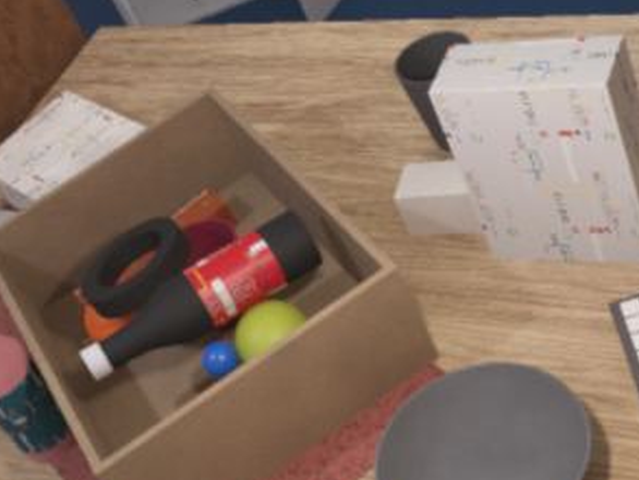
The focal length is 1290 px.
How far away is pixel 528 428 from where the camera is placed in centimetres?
106.2

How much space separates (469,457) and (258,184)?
477 millimetres

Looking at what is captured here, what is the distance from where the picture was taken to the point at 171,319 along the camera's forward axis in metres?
1.15

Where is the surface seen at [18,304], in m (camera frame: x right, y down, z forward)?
(-0.295, 0.063, 1.260)

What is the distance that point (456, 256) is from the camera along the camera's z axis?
1243 millimetres

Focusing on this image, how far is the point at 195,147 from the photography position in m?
1.40

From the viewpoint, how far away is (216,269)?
45.60 inches

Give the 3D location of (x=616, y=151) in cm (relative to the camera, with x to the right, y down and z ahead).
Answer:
(24.3, -7.2, 106.1)

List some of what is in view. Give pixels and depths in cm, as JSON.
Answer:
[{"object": "box", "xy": [555, 149], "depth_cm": 108.5}, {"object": "block", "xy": [435, 199], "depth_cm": 123.6}, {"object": "bottle", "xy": [212, 293], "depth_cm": 115.1}, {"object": "bowl", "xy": [483, 454], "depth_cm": 106.3}]

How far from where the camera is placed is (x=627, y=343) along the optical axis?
1.08m

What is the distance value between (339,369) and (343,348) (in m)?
0.02

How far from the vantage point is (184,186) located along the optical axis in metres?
1.42

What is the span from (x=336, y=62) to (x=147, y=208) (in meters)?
0.31

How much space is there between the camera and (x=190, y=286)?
1.15 m
